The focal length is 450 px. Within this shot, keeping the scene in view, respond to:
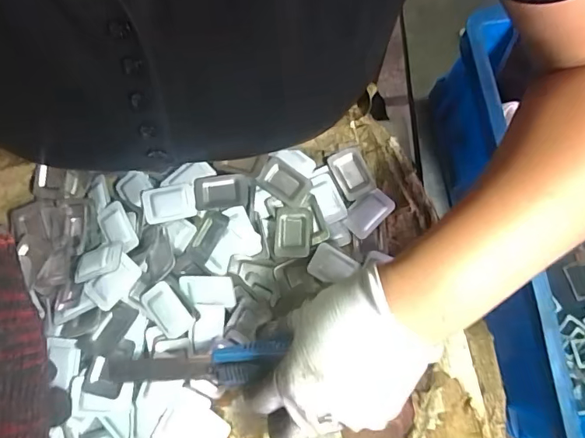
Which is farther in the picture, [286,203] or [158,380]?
[286,203]

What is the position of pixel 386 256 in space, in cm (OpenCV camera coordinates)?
(7.1, 2.8, 33.8)

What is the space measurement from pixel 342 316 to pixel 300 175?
0.14 m

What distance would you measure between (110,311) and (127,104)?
0.16 metres

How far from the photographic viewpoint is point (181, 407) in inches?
12.47

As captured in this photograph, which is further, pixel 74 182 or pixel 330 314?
pixel 74 182

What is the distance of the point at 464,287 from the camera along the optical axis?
0.777 feet

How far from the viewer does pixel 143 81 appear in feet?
0.79

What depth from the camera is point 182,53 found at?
22.9cm

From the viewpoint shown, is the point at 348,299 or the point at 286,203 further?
the point at 286,203

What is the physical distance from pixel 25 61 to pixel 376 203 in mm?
245

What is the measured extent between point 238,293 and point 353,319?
0.359 feet

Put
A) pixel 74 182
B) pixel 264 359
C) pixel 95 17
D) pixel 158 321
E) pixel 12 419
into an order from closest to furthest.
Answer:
pixel 95 17 → pixel 12 419 → pixel 264 359 → pixel 158 321 → pixel 74 182

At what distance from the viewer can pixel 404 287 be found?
23.9cm

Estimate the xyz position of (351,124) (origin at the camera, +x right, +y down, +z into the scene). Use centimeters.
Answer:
(4.3, -6.9, 32.6)

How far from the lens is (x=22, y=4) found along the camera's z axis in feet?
0.67

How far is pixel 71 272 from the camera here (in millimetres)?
342

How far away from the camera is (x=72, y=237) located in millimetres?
354

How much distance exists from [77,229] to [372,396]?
256 mm

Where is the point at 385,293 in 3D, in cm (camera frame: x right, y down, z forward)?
(5.0, 4.0, 24.2)

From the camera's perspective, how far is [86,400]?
310mm

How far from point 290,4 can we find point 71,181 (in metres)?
0.25

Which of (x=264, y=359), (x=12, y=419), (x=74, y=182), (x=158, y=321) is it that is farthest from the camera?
(x=74, y=182)
